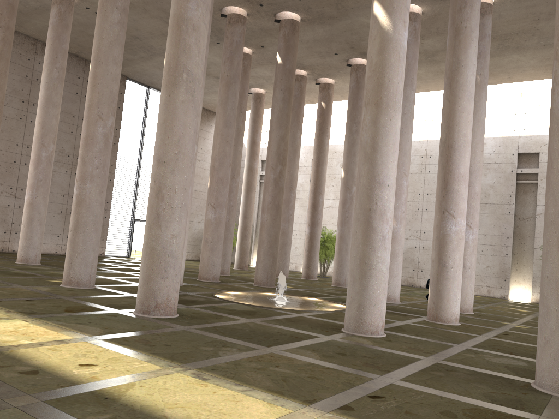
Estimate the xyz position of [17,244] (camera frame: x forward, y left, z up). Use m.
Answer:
(23.41, 12.66, -1.70)

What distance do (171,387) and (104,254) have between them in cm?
2398

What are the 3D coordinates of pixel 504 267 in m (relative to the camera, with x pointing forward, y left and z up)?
(24.17, -11.21, -2.88)

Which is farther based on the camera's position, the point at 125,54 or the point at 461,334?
the point at 125,54

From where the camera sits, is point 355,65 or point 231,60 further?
point 355,65

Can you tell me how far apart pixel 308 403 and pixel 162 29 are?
778 inches

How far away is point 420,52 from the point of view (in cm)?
2099

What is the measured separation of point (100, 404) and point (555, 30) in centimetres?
757

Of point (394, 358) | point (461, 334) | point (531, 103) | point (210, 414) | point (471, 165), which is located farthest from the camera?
point (531, 103)

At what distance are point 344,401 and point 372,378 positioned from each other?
1.18m

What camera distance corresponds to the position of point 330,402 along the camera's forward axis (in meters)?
5.07

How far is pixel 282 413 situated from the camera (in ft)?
15.1

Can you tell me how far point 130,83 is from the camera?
2872cm

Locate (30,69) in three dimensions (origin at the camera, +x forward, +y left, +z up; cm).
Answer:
(2360, 1215, 683)

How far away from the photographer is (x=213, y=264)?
1795 cm

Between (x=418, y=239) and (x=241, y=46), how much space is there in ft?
47.9

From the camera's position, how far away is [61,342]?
21.3ft

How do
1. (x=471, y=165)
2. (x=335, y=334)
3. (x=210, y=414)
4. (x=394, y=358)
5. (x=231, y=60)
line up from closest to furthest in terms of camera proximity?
(x=210, y=414) < (x=394, y=358) < (x=335, y=334) < (x=471, y=165) < (x=231, y=60)

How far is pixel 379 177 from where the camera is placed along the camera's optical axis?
9.58 metres

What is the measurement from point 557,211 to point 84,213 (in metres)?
10.6

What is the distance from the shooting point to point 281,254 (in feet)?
78.4

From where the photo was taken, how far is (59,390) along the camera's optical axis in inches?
182

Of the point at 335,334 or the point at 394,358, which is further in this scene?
the point at 335,334
